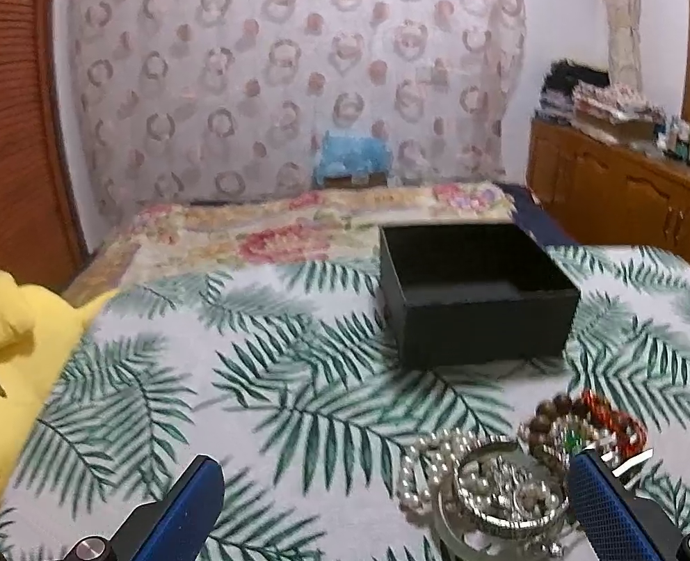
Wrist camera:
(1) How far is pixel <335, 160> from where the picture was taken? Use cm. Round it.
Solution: 209 cm
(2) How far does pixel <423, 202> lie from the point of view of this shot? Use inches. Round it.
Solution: 57 in
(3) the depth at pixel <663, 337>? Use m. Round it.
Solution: 0.30 m
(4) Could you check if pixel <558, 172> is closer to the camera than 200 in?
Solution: Yes
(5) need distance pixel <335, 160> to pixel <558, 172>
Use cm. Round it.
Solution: 112 cm
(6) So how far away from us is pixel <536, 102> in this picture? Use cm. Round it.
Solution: 206 cm
